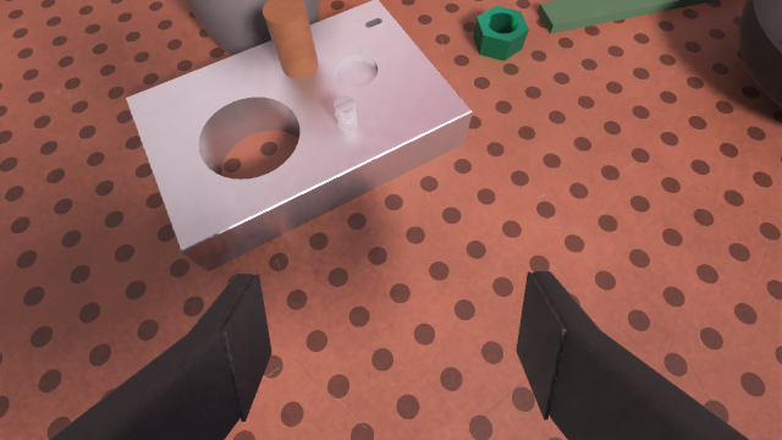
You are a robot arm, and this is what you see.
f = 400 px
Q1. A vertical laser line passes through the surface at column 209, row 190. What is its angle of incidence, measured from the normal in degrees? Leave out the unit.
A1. 0

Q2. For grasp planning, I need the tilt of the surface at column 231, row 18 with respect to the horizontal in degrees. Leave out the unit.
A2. 86

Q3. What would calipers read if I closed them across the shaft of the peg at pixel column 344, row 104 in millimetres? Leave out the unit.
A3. 9

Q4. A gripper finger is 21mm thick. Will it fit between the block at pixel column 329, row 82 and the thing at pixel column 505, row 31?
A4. Yes

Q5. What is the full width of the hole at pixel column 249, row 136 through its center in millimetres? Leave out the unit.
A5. 45

